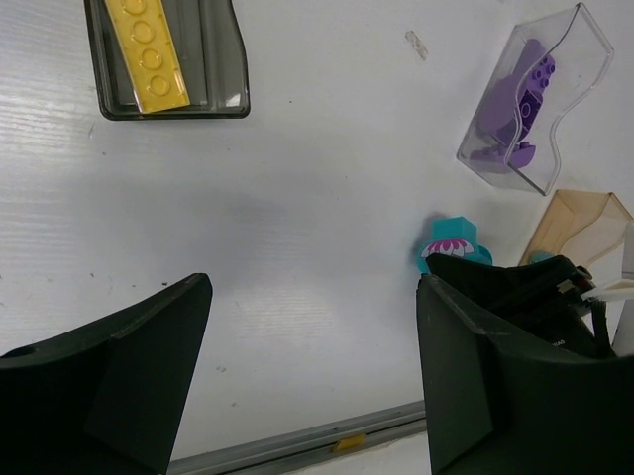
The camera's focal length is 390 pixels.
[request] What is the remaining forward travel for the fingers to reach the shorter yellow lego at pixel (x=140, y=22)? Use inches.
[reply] In the pointing direction, the distance still to close between the jaws and the shorter yellow lego at pixel (x=140, y=22) is 6.5 in.
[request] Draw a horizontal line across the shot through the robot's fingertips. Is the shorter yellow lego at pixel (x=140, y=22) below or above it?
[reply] The shorter yellow lego at pixel (x=140, y=22) appears above the robot's fingertips in the shot.
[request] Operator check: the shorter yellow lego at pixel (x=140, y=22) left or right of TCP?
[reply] For alignment with the shorter yellow lego at pixel (x=140, y=22), the direction of travel is left.
